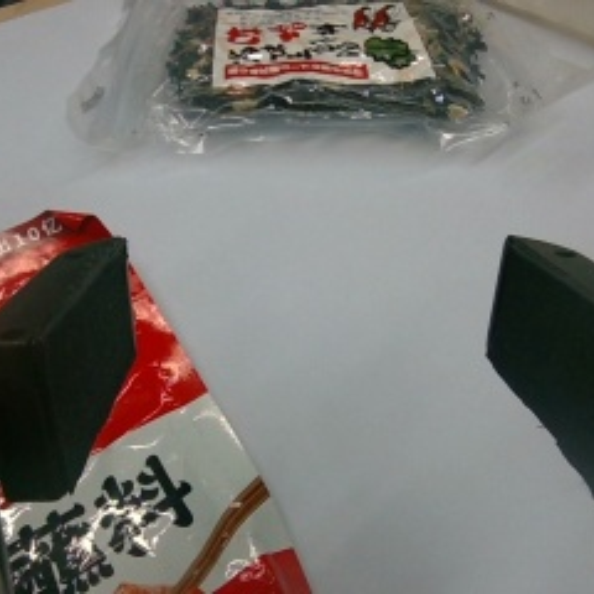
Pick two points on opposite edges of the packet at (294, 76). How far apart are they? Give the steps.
Actual size ≈ 30.7 cm
Endpoints: (87, 76), (587, 76)
Size in pixels = 587 − 87 = 500 px
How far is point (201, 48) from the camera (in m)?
0.31
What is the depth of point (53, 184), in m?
0.27
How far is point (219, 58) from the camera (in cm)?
30.3
